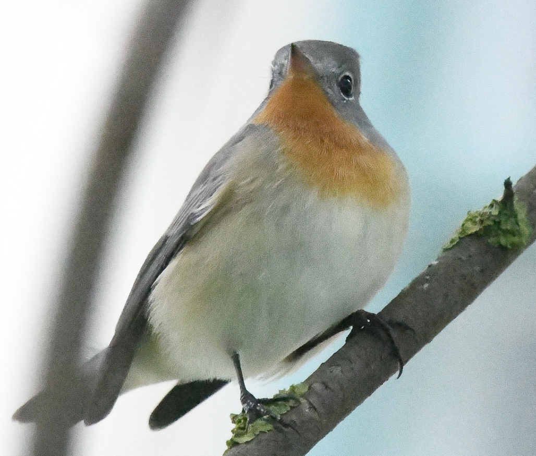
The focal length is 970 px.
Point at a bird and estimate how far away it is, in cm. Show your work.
Position in the image: (257, 249)
Edge pixels: (91, 423), (359, 56)
Apparent span = sqrt((359 - 91)^2 + (423 - 56)^2) = 454 px
Real span: about 8.0 cm
Distance from the camera = focal length * real span / apparent span = 970 * 8.0 / 454 = 17.1 cm
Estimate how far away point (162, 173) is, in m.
0.234
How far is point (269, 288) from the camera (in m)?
0.163
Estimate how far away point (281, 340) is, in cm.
17.3
